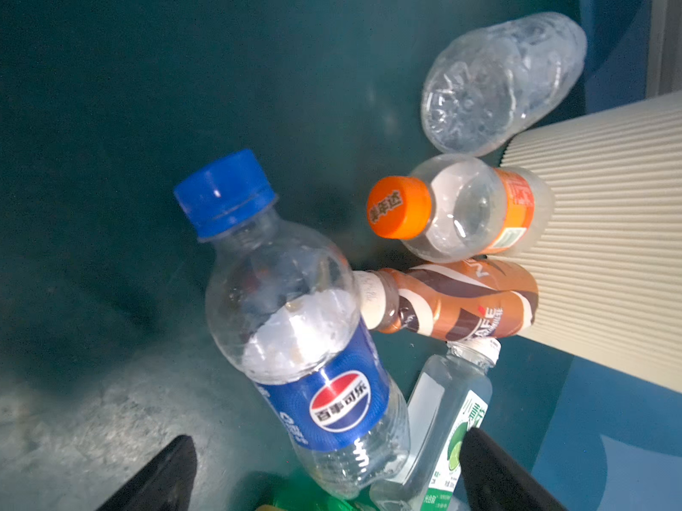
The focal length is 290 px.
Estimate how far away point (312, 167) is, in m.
0.15
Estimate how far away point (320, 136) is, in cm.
15.0
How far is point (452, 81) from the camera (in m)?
0.16
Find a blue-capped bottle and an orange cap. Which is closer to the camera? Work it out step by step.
Blue-capped bottle: at (288, 331), depth ≈ 9.8 cm
Orange cap: at (399, 205), depth ≈ 13.9 cm
Depths: 9.8 < 13.9
Answer: blue-capped bottle
